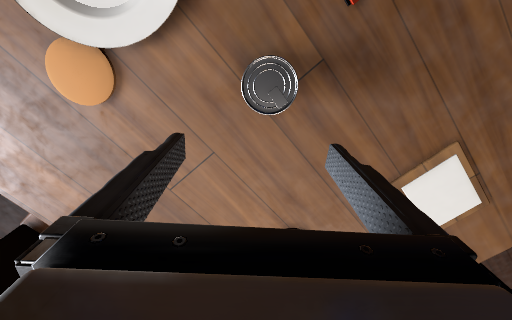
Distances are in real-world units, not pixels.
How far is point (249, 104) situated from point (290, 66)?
0.209 feet

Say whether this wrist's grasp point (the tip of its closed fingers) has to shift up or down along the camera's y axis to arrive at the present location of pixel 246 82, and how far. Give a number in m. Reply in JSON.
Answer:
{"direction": "up", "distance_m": 0.083}

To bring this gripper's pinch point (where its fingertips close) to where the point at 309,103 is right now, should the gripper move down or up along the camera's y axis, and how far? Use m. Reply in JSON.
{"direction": "up", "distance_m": 0.087}

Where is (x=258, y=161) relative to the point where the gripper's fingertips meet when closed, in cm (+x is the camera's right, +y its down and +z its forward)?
(0.4, 1.1, 21.8)

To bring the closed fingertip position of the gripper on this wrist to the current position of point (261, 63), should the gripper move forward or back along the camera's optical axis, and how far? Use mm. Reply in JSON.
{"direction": "forward", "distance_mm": 53}

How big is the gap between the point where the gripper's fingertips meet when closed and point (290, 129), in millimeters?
209

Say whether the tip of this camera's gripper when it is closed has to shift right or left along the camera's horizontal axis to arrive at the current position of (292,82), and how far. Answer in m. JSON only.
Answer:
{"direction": "right", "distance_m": 0.042}

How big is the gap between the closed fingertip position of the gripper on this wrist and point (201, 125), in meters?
0.218

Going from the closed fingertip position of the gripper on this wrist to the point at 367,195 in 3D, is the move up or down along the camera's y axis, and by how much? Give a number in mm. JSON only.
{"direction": "down", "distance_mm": 30}

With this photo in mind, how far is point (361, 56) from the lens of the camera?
35.9 cm

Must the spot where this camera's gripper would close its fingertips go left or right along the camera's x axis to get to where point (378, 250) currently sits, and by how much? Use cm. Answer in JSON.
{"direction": "right", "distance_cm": 3.8}

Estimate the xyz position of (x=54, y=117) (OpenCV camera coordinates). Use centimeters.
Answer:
(-34.0, -7.2, 38.6)

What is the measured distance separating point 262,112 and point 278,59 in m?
0.062

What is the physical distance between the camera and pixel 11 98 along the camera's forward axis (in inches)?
14.64

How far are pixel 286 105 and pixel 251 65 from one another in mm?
62

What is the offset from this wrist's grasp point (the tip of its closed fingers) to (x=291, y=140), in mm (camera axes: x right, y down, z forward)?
(63, -27, 203)

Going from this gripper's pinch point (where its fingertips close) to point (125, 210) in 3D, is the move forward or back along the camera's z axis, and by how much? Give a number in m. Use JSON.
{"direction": "back", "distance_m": 0.103}

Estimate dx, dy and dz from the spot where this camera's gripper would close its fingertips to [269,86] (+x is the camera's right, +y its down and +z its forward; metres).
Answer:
(0.015, -0.079, 0.064)

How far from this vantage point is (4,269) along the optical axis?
0.714m

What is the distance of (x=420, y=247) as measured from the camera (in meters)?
0.076
